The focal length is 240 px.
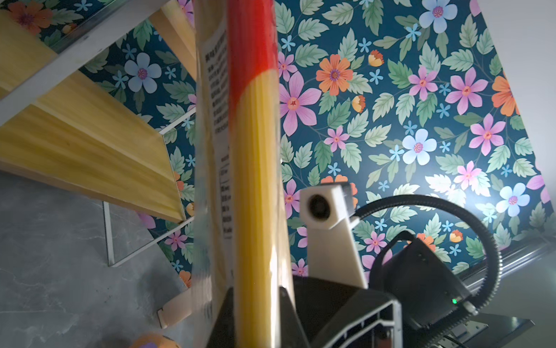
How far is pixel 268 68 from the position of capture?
6.3cm

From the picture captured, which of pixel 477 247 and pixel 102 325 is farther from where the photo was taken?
pixel 477 247

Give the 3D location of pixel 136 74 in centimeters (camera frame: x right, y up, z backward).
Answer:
(-34.8, 22.7, -54.6)

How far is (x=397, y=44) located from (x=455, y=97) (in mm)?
196

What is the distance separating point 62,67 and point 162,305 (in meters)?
0.484

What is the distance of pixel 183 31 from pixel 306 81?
430mm

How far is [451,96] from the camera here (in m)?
0.619

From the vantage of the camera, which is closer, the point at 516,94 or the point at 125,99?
the point at 125,99

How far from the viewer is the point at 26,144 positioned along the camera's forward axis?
198mm

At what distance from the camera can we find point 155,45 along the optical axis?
53.7cm

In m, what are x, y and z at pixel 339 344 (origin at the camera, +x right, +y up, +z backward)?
(0.031, -0.082, -0.127)

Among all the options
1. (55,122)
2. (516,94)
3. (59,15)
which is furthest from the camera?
(516,94)

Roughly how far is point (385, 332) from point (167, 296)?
0.502 meters

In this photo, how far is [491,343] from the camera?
1.915 ft

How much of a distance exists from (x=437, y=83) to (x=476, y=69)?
0.313 ft

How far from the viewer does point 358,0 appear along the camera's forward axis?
55.5 cm

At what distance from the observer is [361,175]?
64.5 cm

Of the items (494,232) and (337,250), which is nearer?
(337,250)

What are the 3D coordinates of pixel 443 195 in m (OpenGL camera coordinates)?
(0.439, -0.052, -0.673)

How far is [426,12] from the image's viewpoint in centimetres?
57.4

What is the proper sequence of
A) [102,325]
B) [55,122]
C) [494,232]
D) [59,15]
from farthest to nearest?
[494,232] > [59,15] > [102,325] > [55,122]

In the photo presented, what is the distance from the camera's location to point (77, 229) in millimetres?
384

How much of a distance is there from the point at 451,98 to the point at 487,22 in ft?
0.573
